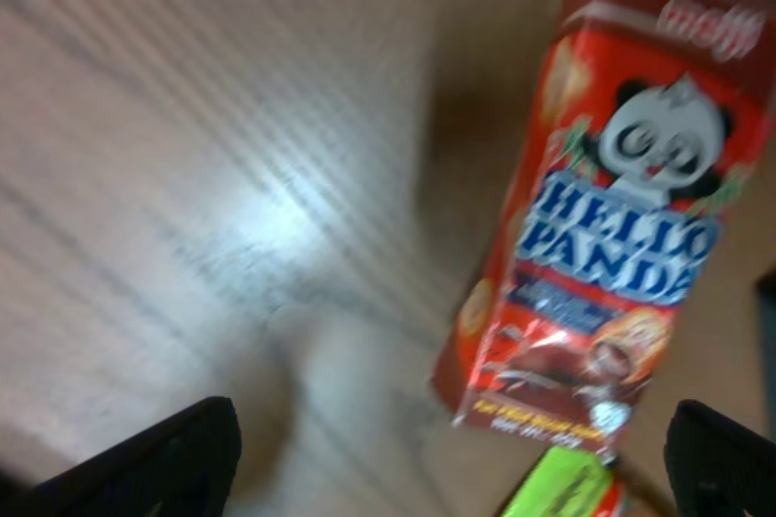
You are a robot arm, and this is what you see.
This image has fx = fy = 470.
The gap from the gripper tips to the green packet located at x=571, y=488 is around 6 in.
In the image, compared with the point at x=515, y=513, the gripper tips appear higher.
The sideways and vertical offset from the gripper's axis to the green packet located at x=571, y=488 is 2 in to the right and 4 in down.
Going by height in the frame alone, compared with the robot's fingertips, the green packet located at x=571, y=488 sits lower.
